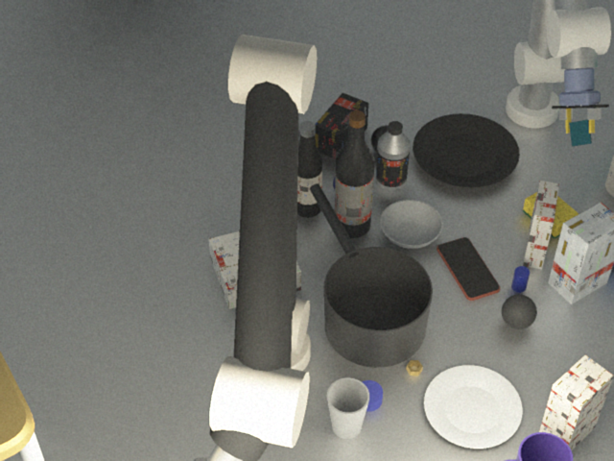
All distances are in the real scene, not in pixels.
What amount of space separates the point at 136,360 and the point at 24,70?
2.986 ft

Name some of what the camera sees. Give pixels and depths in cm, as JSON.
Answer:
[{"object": "pot", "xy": [373, 300], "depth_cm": 212.2}, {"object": "bottle", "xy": [308, 171], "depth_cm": 217.2}]

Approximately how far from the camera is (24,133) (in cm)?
244.8

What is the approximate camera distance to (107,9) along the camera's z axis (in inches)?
108.40

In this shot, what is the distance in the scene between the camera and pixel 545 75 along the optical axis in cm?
235.4

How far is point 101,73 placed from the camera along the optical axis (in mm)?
2585

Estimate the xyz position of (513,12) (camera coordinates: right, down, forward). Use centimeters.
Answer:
(52.0, -54.7, 274.0)

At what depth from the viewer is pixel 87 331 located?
2077 mm

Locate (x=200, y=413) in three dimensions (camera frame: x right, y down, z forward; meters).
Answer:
(-0.192, 0.328, 1.955)

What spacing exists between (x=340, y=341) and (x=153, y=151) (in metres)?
0.681

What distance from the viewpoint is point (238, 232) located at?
2165 millimetres

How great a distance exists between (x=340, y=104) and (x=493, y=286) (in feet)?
1.803

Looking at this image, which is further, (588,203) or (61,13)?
(61,13)

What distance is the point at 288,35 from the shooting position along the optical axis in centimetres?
268.2

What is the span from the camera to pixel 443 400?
196.5 centimetres

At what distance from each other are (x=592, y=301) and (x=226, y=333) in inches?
28.08

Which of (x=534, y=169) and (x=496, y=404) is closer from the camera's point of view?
(x=496, y=404)

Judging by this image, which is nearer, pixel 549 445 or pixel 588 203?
pixel 549 445
